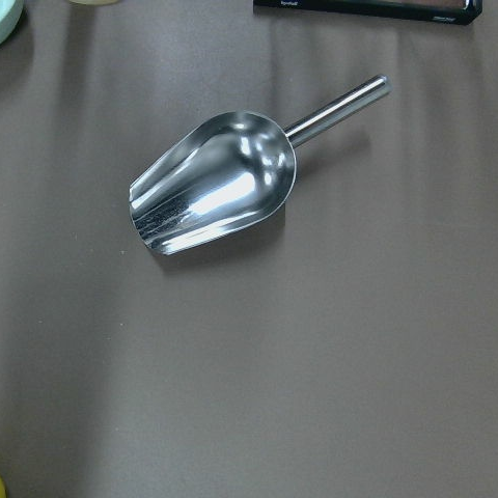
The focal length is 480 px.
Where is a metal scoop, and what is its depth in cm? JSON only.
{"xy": [226, 175], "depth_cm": 40.8}
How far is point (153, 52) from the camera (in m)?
0.45
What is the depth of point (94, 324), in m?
0.41
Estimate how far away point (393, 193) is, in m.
0.43
